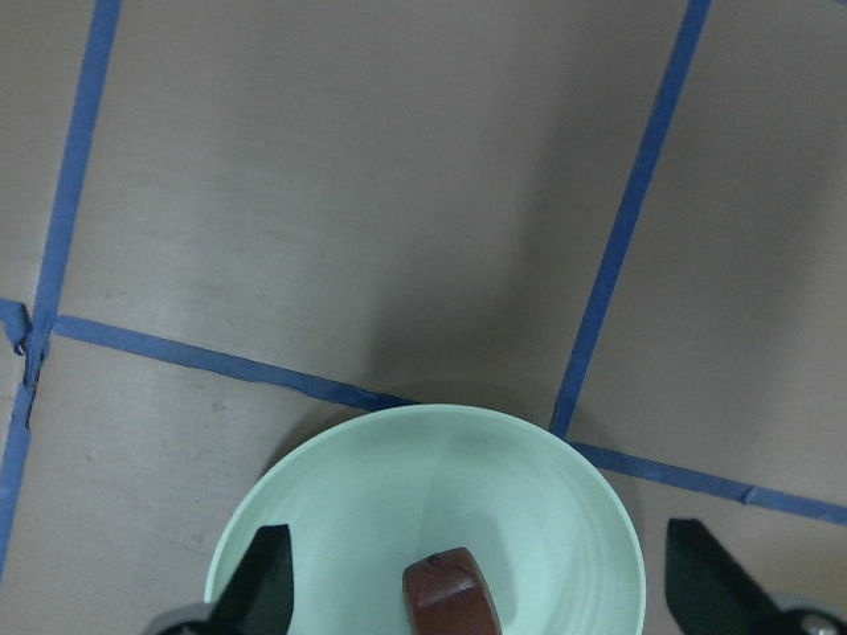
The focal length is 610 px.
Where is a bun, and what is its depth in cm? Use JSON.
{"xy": [450, 599], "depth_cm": 25.3}
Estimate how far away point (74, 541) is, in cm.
28.4
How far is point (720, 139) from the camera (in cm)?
28.0
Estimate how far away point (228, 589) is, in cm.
11.7
